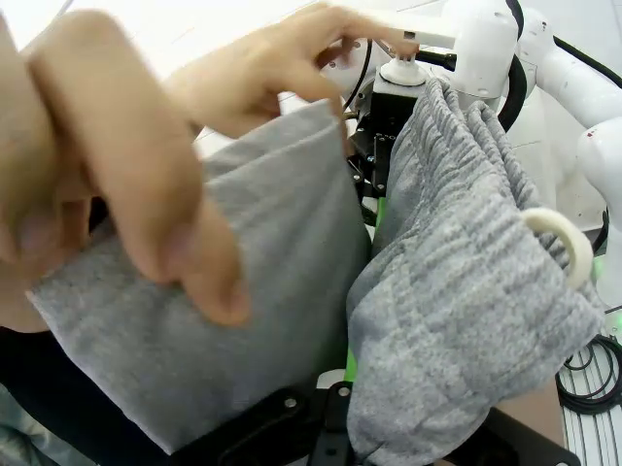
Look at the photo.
From where this photo was taken, how far away is the spot at pixel (545, 173)? Answer in m. Roughly is fine.
Its depth is about 1.5 metres.
Which one is closer to the lens, the spot at pixel (551, 135) or the spot at pixel (601, 266), in this image?
the spot at pixel (601, 266)
Which is the far one, the spot at pixel (581, 391) or the spot at pixel (185, 46)?
The spot at pixel (185, 46) is further away.
